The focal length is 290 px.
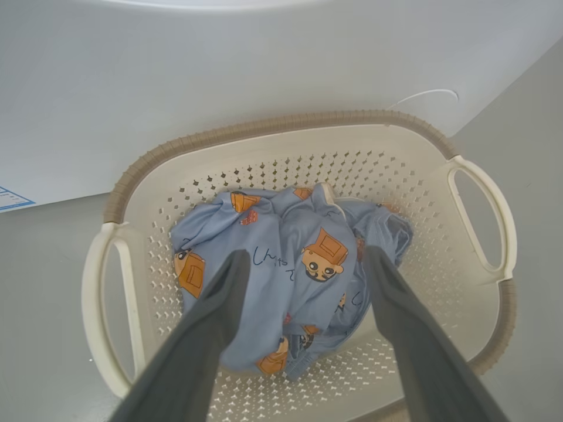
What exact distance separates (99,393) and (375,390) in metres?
0.249

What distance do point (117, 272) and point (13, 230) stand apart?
0.200m

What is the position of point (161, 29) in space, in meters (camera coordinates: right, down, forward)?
(-0.061, -0.093, 0.152)

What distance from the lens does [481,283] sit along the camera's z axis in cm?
22.2

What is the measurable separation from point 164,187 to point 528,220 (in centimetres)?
46.3

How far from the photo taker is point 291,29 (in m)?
0.167

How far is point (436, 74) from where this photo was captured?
0.233 m

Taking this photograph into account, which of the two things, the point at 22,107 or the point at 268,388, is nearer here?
the point at 22,107

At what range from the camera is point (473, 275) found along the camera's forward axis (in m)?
0.230

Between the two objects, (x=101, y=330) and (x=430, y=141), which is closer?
(x=101, y=330)

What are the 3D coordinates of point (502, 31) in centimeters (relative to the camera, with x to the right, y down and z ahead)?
(16.8, -13.7, 19.6)

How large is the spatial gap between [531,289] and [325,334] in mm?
294

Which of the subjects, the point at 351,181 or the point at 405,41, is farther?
the point at 351,181

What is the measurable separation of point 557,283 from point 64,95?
554 mm

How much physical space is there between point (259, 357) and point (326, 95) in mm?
220

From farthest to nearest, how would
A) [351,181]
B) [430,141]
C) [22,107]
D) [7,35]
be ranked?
[351,181] → [430,141] → [22,107] → [7,35]

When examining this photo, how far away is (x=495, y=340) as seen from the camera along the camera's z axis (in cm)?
19.3

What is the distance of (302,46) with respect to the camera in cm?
18.0

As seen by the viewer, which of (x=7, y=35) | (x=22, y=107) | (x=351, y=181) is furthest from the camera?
(x=351, y=181)

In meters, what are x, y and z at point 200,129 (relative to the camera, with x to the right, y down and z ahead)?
(-0.063, -0.064, 0.237)

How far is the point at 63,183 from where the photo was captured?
269mm

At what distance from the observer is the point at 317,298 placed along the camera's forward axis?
25.8 cm

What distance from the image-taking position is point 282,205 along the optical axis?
295 mm
